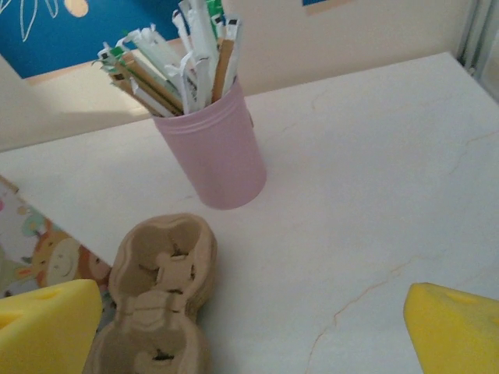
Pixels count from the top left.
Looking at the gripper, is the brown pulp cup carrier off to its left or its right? left
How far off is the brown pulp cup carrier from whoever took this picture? 342 mm
